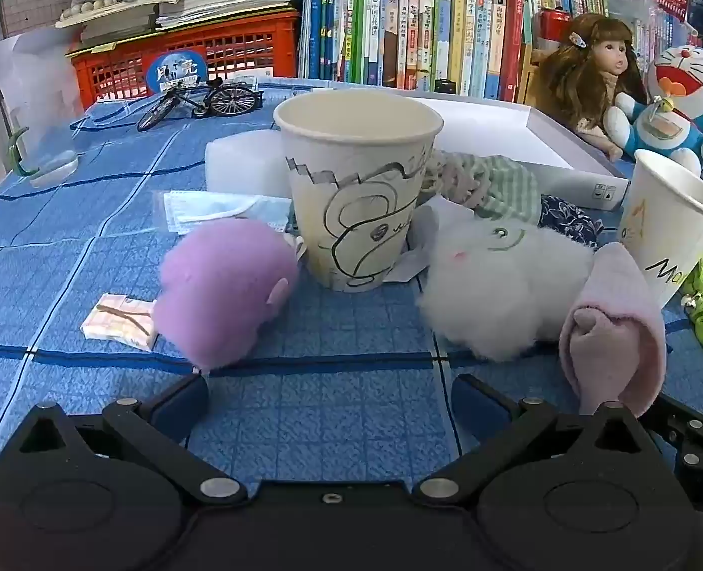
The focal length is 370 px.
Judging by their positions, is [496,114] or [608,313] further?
[496,114]

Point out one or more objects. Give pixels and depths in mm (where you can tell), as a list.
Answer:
- folded pink sock (620, 324): 115 mm
- white cup (665, 234)
- purple fluffy ball (227, 292): 146 mm
- blue checked tablecloth (324, 424): 138 mm
- striped green scrunchie (490, 184): 213 mm
- face mask (224, 212): 186 mm

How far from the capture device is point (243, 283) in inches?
5.85

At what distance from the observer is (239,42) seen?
437 mm

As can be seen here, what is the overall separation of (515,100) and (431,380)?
568 mm

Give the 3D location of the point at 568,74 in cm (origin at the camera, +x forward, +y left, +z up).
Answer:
(43.0, -33.4, 31.9)

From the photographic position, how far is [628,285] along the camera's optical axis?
0.416 ft

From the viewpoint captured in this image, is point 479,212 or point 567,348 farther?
point 479,212

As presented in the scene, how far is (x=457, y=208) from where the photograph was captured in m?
0.190

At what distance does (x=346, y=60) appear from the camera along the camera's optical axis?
1.625 feet

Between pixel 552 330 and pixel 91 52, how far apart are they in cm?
63.3

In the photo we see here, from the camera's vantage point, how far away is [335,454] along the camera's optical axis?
12.9 cm

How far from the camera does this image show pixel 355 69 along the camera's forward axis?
51.6 centimetres

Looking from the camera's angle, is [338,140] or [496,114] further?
[496,114]

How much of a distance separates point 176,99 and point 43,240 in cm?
27.2

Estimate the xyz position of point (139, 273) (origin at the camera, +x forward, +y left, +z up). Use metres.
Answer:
(0.194, 0.124, 0.007)

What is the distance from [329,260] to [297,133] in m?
0.066

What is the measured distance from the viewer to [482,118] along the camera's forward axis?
0.424 meters
